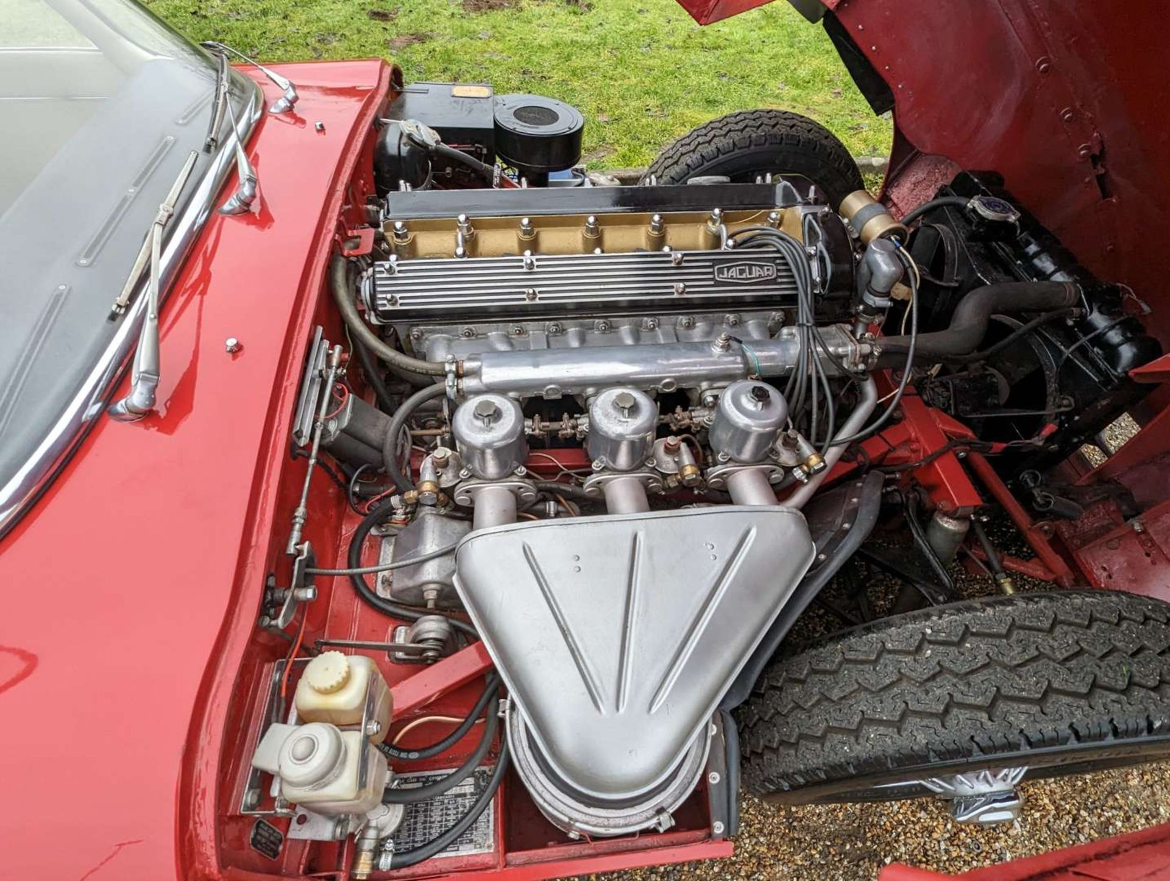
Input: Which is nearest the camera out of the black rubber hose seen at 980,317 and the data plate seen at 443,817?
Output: the data plate
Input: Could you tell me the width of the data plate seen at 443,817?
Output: about 13.9 centimetres
